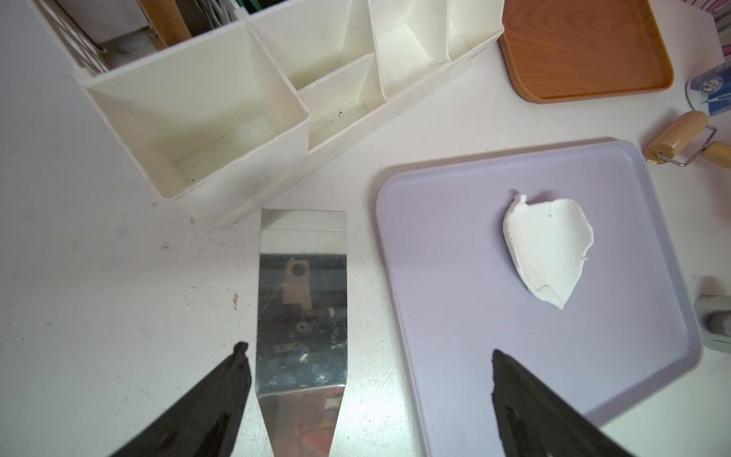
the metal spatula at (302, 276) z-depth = 0.21m
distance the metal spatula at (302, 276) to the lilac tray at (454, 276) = 0.14m
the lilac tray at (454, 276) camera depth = 0.25m
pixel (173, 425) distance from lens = 0.06m
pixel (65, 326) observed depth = 0.17m
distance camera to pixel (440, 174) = 0.26m
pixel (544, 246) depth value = 0.27m
